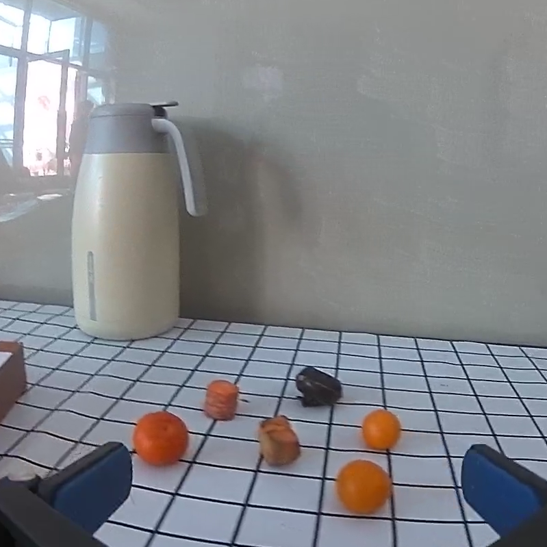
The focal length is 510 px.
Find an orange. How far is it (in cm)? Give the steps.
Position in the image: (160, 438)
Opposite edges: (160, 411), (160, 465)
Size in the image = 465 − 411 = 54 px
Actual size ≈ 3.8 cm
Depth = focal length × actual size / size in the image = 510 × 3.8 / 54 = 35.9 cm
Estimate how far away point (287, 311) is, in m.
0.694
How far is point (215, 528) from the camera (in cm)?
29.1
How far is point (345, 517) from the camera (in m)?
0.309
